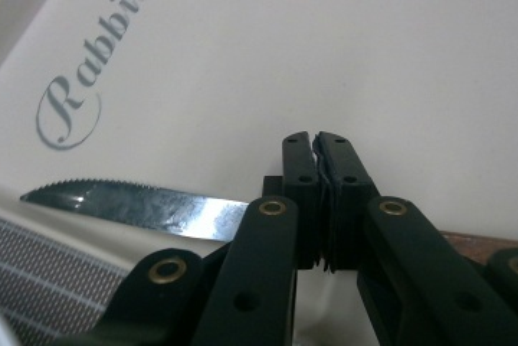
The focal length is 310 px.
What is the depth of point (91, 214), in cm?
11.3
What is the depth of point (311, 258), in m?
0.085
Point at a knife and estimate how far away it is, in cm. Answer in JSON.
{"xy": [179, 212], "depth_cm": 11.0}
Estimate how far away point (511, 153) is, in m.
0.108
